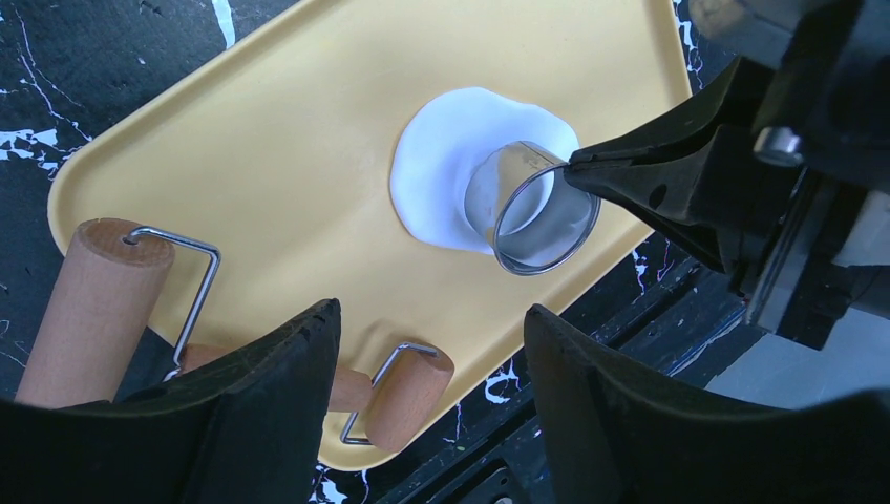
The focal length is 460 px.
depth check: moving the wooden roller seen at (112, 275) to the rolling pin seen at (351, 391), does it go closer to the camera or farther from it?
farther

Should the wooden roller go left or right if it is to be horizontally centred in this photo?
right

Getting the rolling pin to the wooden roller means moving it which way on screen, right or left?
left

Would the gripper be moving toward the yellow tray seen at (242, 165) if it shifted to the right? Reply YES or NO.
NO

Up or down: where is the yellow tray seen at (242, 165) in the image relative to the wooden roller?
up

